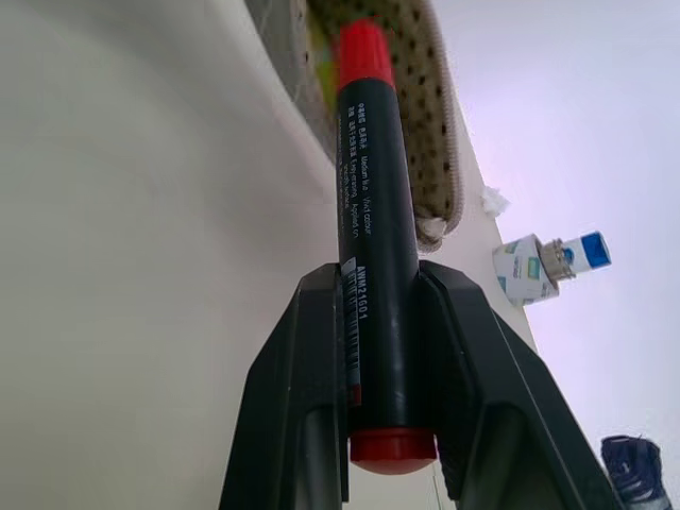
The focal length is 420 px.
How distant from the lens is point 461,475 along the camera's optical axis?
64 millimetres

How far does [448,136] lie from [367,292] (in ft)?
0.340

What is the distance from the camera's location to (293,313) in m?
0.071

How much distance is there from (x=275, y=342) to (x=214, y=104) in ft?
0.571

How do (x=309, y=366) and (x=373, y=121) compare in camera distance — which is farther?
(x=373, y=121)

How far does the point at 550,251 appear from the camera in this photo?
0.549 meters

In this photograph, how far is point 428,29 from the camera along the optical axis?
156mm

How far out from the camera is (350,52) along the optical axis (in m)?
0.123

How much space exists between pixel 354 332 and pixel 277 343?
18 millimetres

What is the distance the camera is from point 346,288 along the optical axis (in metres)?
0.087

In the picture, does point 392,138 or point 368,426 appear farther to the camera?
point 392,138

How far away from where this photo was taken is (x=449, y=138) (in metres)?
0.163

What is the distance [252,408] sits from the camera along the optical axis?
0.198 ft

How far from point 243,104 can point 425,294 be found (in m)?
0.185

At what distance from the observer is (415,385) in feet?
0.238

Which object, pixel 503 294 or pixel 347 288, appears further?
pixel 503 294

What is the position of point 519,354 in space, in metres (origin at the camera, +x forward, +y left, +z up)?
(0.063, -0.028, -0.015)

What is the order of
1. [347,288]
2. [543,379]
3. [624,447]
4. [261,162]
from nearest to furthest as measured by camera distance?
[543,379], [347,288], [261,162], [624,447]

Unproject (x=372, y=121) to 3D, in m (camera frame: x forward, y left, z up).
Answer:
(0.108, -0.010, 0.034)

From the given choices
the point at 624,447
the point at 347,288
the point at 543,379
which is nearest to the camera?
the point at 543,379

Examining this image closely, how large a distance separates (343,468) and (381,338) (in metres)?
0.023

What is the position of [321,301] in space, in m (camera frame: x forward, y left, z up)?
(0.073, 0.002, -0.008)

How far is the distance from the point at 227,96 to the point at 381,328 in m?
0.184
